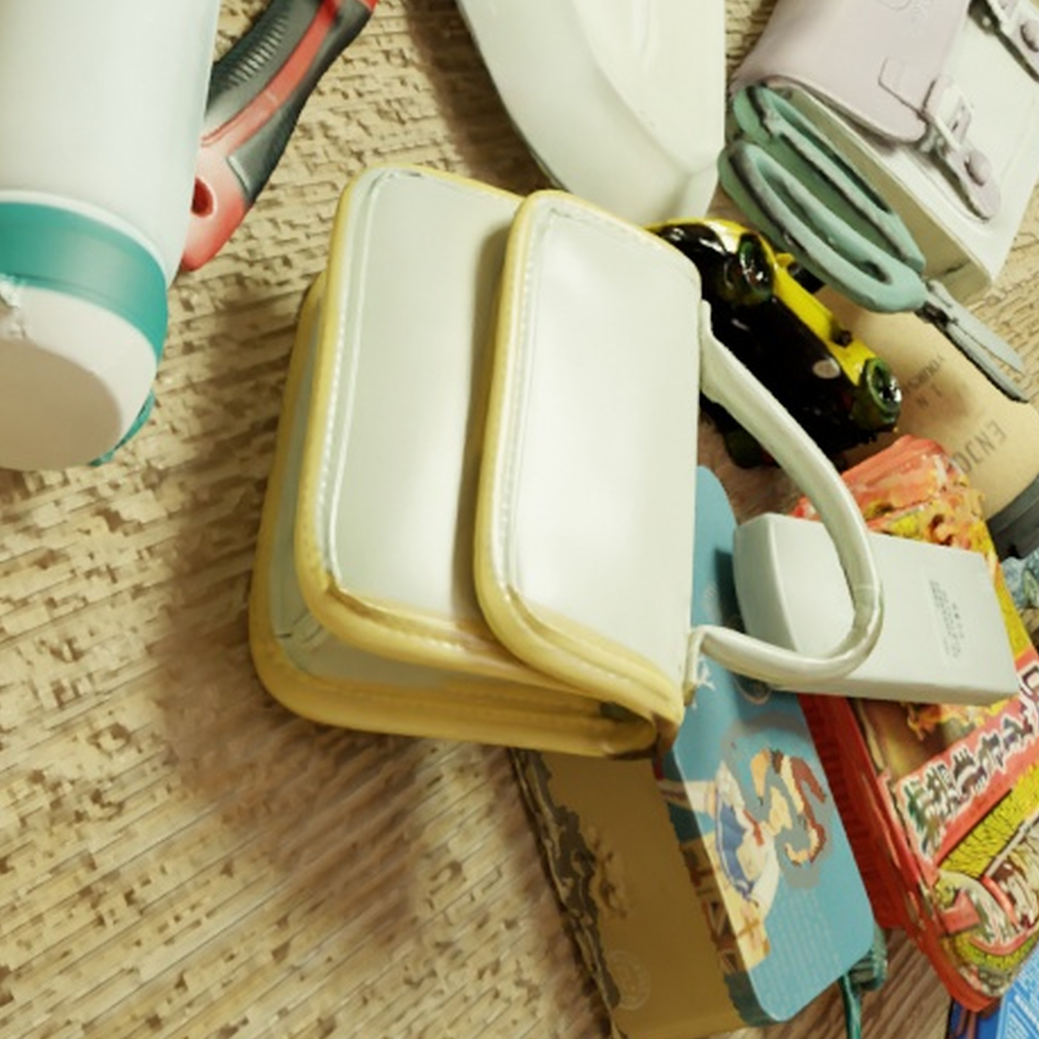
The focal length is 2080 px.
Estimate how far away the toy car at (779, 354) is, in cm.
78.8
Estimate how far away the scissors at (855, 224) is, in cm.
82.7
